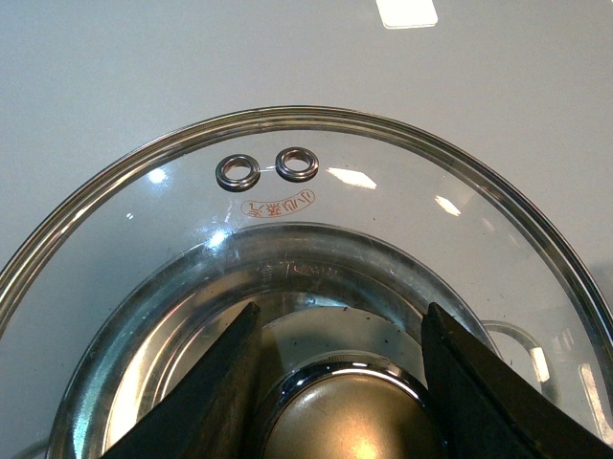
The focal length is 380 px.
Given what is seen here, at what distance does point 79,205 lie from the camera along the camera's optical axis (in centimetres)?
14.3

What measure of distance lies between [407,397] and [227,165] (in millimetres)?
117

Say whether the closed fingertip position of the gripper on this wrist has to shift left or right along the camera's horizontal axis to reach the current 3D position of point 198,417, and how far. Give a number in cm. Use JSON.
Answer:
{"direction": "left", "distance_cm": 2.6}

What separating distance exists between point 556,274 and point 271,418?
0.437ft

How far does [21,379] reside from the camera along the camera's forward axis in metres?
0.141

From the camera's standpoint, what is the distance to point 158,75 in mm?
441

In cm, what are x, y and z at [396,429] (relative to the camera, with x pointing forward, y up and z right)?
(7.7, -3.9, 1.8)

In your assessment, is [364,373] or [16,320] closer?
[364,373]

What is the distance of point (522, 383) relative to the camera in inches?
2.76

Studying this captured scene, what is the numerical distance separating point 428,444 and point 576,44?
2.130ft

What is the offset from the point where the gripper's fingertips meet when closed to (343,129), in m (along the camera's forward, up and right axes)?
(0.064, 0.067, 0.007)

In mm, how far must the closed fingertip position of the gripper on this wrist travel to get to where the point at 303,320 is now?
10

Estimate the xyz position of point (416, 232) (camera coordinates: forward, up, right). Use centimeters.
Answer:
(17.2, 0.1, 5.0)

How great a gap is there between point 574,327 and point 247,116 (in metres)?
0.156

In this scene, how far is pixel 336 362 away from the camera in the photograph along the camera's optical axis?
8.1cm

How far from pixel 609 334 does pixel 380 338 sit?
103 millimetres

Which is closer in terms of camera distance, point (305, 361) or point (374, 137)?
point (305, 361)

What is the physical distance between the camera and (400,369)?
0.270ft

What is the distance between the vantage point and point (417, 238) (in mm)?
172

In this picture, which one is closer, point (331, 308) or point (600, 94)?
point (331, 308)

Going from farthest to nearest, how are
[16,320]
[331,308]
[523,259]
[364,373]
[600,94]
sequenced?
[600,94], [523,259], [16,320], [331,308], [364,373]

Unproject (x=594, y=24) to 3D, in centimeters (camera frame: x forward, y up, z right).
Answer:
(54.6, 30.3, 41.5)

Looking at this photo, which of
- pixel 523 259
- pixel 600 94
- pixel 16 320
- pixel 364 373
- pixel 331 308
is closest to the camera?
pixel 364 373

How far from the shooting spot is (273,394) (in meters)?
0.080

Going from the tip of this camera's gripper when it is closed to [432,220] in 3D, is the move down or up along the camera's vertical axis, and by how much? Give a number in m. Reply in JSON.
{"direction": "up", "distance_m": 0.028}

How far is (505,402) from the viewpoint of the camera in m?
0.066

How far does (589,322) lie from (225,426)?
14.4cm
